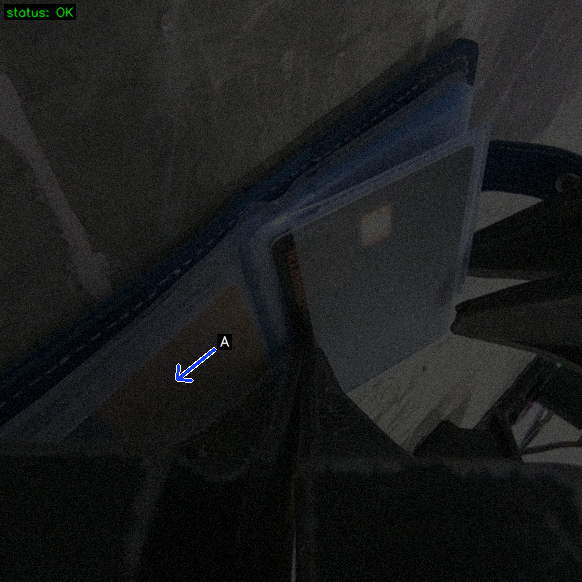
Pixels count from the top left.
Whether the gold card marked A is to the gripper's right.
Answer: No
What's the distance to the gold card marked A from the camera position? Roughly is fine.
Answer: Approx. 108 mm
